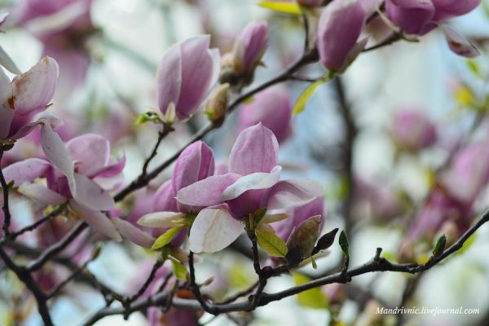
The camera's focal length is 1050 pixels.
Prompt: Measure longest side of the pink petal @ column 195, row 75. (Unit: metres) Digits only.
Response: 0.066

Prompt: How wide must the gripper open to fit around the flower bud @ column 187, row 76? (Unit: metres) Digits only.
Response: 0.044

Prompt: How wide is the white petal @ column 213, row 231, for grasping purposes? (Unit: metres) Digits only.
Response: 0.037

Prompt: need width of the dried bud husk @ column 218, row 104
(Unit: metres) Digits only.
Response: 0.017

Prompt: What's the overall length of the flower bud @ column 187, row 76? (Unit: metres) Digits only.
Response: 0.071

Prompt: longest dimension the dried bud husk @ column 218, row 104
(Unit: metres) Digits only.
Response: 0.033

